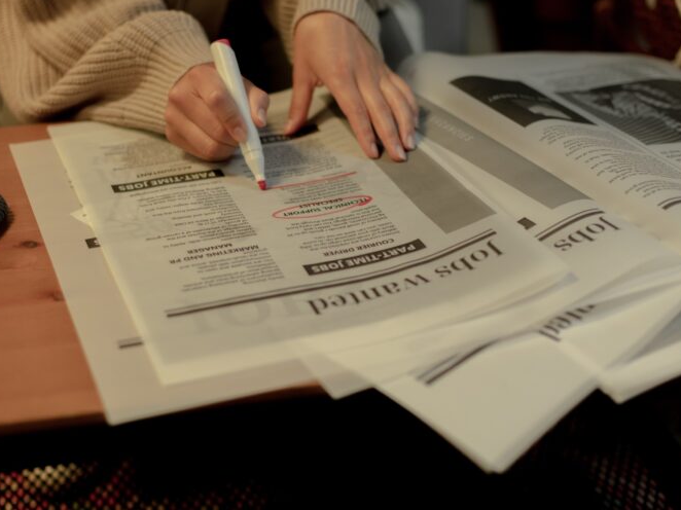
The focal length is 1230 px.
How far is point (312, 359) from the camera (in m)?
0.77
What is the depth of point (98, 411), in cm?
74.1
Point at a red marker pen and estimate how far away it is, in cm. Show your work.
Position in the image: (242, 103)
Opposite edges: (219, 39), (264, 188)
Apparent size = √((264 − 219)² + (188 − 39)²) = 156 px
Real size ≈ 12.4 cm
Distance from the camera = focal length × real size ÷ apparent size = 1230 × 12.4 ÷ 156 = 97.8 cm
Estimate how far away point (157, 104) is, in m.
1.03
